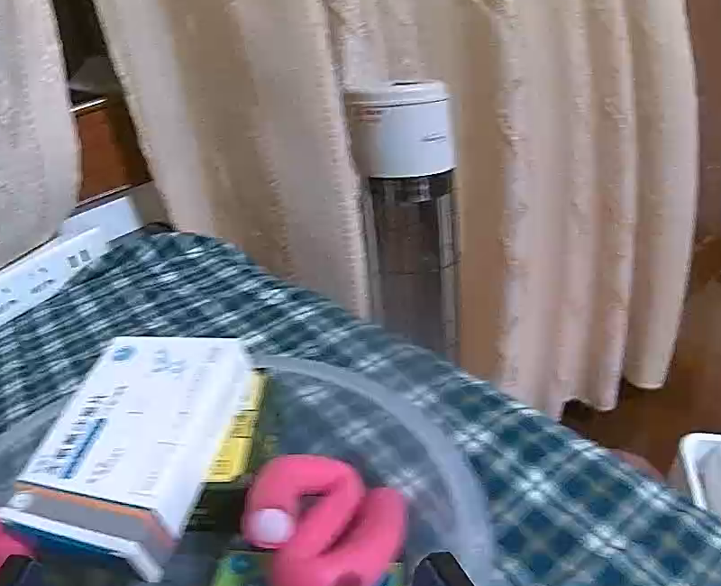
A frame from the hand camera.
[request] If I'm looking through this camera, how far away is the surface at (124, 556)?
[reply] 14.2 cm
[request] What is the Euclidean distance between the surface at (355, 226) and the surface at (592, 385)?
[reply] 90.9 cm
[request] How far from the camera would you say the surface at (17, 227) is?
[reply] 41.2 cm
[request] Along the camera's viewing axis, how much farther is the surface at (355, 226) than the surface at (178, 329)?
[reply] 21.7 cm
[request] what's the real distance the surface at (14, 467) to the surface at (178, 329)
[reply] 16.2 cm
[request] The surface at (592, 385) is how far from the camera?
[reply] 123.9 cm
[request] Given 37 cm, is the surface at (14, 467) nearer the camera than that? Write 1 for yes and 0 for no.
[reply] 1
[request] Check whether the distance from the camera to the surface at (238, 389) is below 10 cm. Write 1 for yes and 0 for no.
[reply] 0
